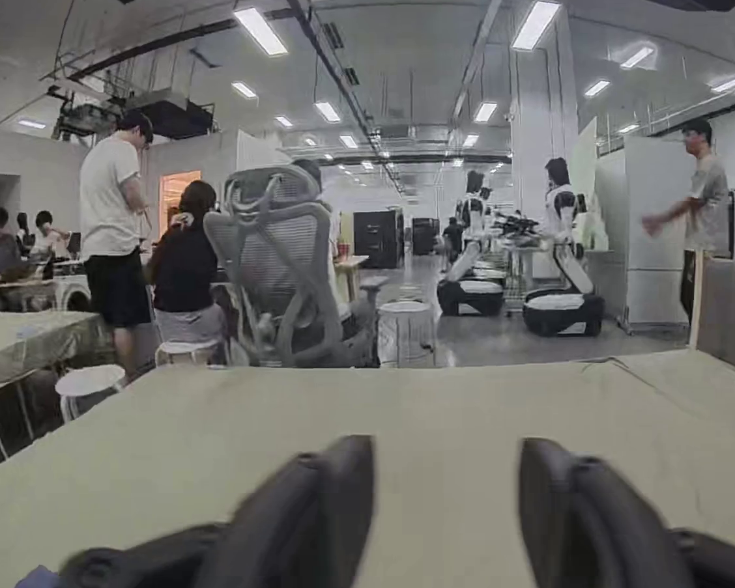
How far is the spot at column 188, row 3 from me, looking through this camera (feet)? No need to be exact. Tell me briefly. 13 feet.
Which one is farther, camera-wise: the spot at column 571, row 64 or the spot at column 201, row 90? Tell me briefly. The spot at column 201, row 90 sits farther back.
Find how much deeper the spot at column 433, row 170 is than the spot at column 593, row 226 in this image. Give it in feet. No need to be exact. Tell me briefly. Close to 14 feet.
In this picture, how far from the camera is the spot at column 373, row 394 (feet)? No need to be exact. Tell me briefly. Looks like 3 feet.
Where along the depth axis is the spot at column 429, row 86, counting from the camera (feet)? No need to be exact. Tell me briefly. I'd say 23 feet.
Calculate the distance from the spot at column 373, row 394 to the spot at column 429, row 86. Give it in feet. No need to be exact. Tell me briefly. Approximately 25 feet.
